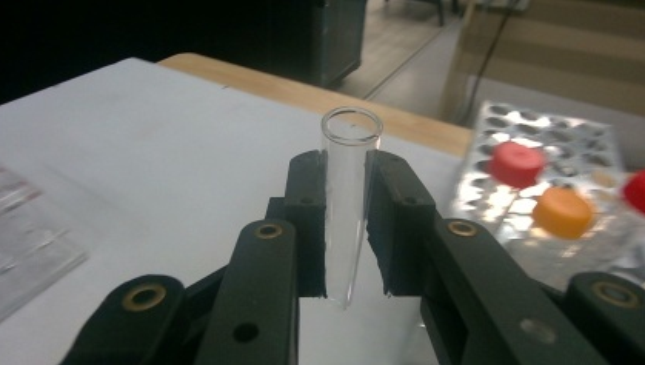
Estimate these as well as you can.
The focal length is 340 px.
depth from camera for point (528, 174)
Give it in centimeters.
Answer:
13.7 cm.
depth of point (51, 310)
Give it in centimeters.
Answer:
22.2 cm.
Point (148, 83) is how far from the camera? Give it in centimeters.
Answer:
47.6 cm.
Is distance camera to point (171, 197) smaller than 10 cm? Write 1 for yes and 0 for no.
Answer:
0
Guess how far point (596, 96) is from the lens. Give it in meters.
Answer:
1.207 m.
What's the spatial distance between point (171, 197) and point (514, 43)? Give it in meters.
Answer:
1.368 m.
